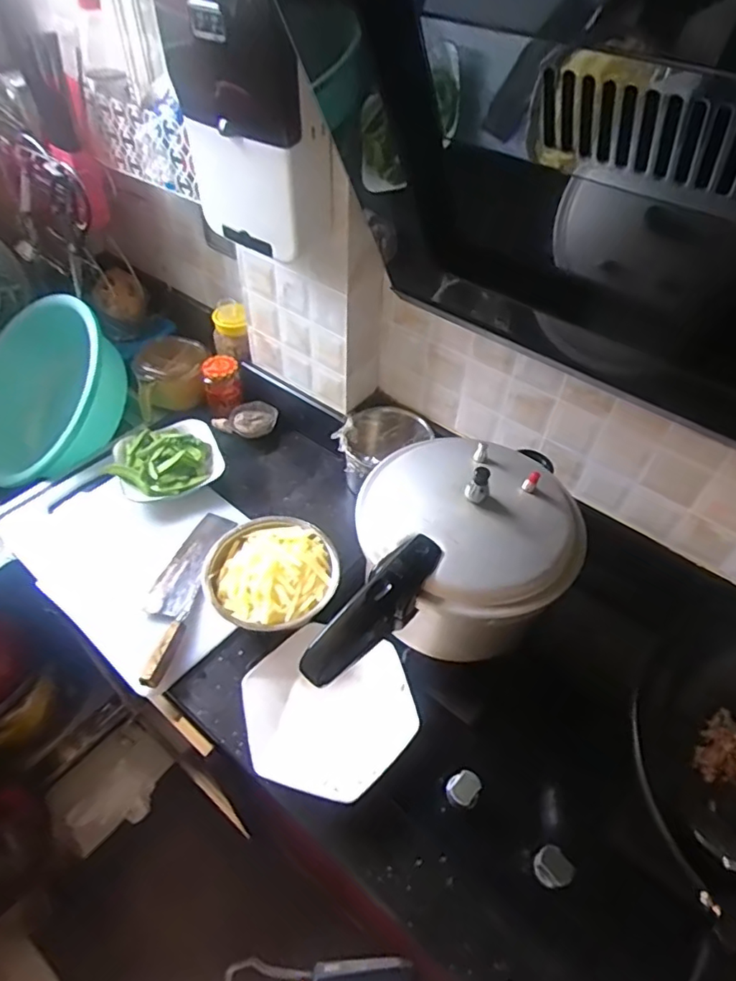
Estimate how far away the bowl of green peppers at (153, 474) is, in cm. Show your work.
Opposite edges: (106, 472), (217, 444)
True span parallel to the image plane: about 20.3 cm
Apparent span = sqrt((217 - 106)^2 + (472 - 444)^2) = 114 px
Focal length: about 570 px
Depth = focal length * true span / apparent span = 570 * 20.3 / 114 = 101.5 cm
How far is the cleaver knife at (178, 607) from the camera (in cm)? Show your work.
Opposite edges: (216, 514), (138, 680)
True span parallel to the image plane: about 27.6 cm
Apparent span = sqrt((216 - 138)^2 + (680 - 514)^2) = 183 px
Depth = focal length * true span / apparent span = 570 * 27.6 / 183 = 86.0 cm
